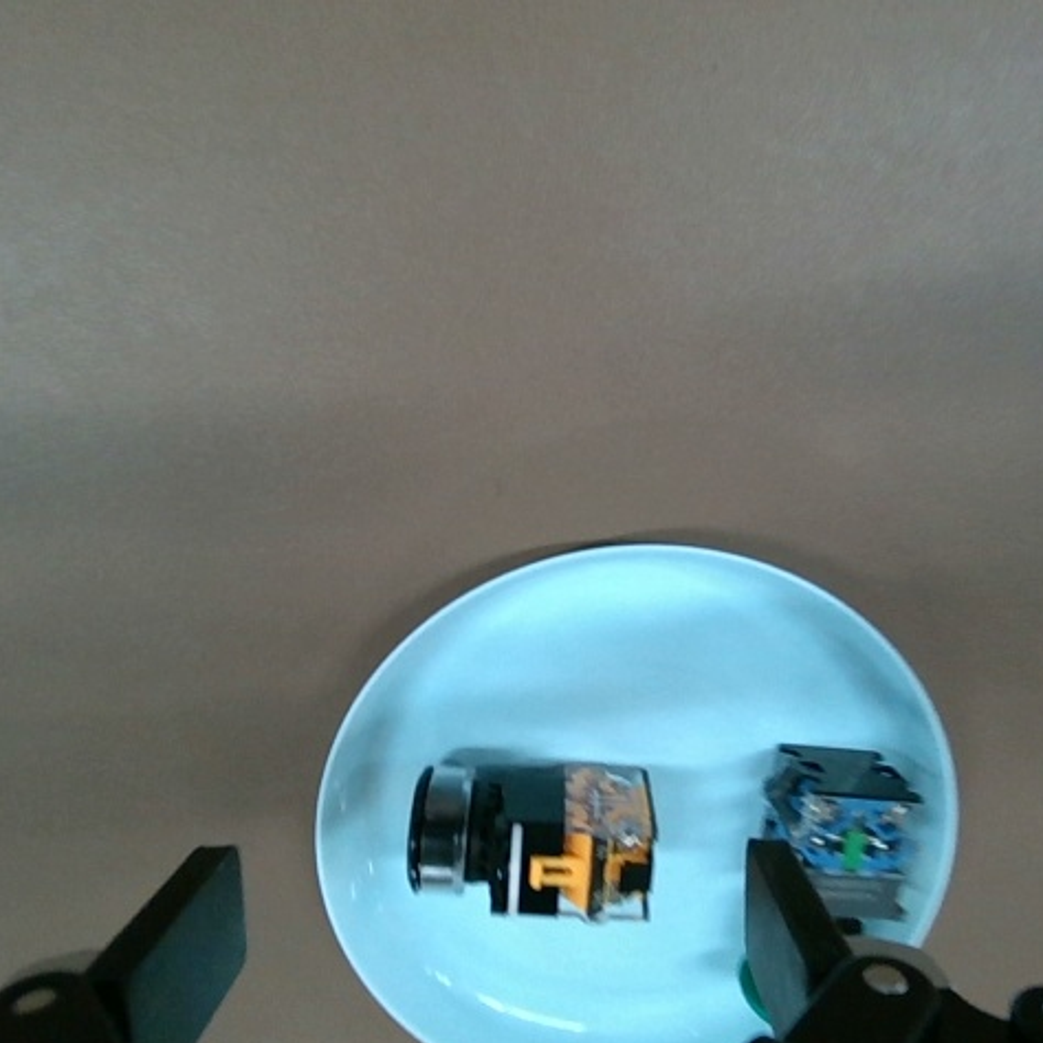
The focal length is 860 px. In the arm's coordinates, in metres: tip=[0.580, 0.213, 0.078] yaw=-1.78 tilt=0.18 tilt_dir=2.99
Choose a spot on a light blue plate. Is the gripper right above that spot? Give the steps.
Light blue plate: pixel (674, 661)
Where the gripper would land: (513, 676)
Gap right in the picture ≈ 0.046 m
Gap up in the picture ≈ 0.004 m
Picture right, in the arm's axes = (cos(yaw), sin(yaw)) = (cos(-1.78), sin(-1.78)) = (-0.208, -0.978)
Picture up, in the arm's axes = (-sin(yaw), cos(yaw)) = (0.978, -0.208)
Move = gap right × picture right + gap up × picture up = 0.046 × (-0.208, -0.978) + 0.004 × (0.978, -0.208) = (-0.006, -0.046) m
New position = tip + move = (0.580, 0.213) + (-0.006, -0.046) = (0.574, 0.167) m
Length of the move = √((-0.006)² + (-0.046)²) = 0.046 m
Lined up (within 0.02 m)? 0.046 ≥ 0.02, so no
